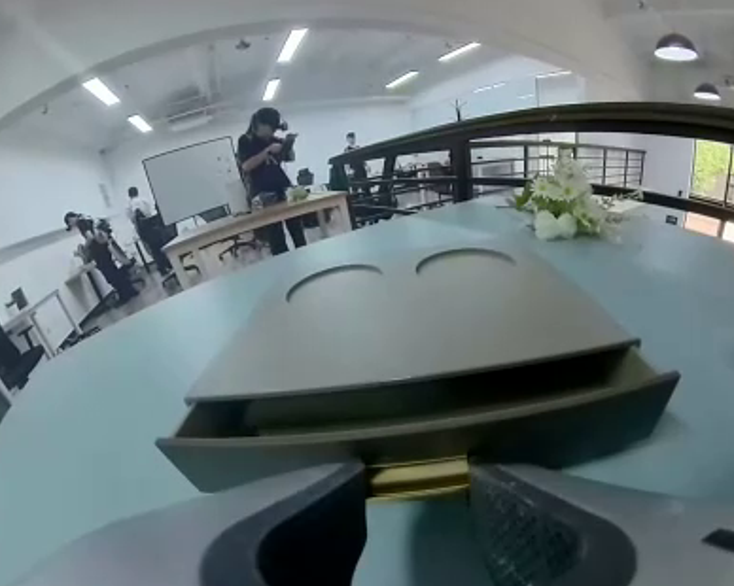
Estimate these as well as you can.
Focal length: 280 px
- How far off is the small gold handle @ (419,479) from whoever took this picture in m? No need to be exact.
- about 0.09 m
- Estimate how far from the lens the spot at pixel (403,520) is. In m, please. No need to be exact.
- about 0.10 m
- If I drew a straight line from the small gold handle @ (419,479) to the spot at pixel (178,386), how long would it be in m? No need to be exact.
- about 0.24 m
- Say the depth of the spot at pixel (262,341). In m, please. No need to be exact.
- about 0.17 m
